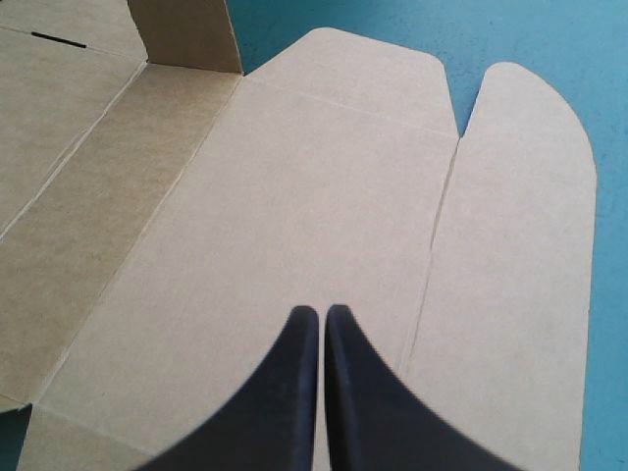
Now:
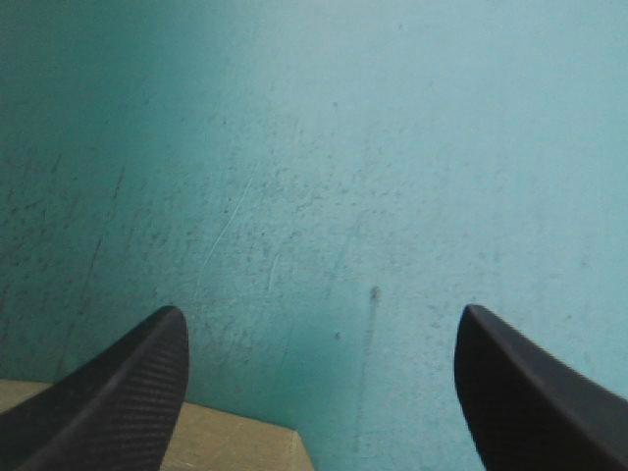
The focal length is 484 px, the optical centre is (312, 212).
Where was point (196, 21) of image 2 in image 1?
out of view
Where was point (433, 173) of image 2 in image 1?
[569, 70]
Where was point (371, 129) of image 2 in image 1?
[516, 38]
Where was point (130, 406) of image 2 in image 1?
on the gripper
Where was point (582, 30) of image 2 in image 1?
out of view
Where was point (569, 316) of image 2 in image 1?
out of view
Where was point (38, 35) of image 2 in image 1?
out of view
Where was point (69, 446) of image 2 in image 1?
on the gripper
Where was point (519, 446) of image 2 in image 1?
on the gripper
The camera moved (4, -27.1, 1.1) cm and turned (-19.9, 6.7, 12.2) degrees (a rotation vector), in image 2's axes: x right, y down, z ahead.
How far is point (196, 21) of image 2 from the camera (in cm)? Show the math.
Same point in image 1: out of view, so can't triangulate
Depth by eye ≈ 38.7 cm
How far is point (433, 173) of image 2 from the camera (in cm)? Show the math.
Same point in image 1: (569, 70)
Lens distortion: small
Without the rotation = (569, 70) rotated by (19.9, -6.7, -12.2) degrees = (485, -184)
Shift in y = -184 - 173 = -357 px
Pixels from centre = -184 - 212 = -396 px
Depth = (focal length · move down - pixels from centre · move ahead) / shift = (484 · (-27.1) - (-396) · 1.1) / (-357) = (-13116.4 - (-435.6)) / (-357) = -12680.8 / (-357) = 35.5 cm
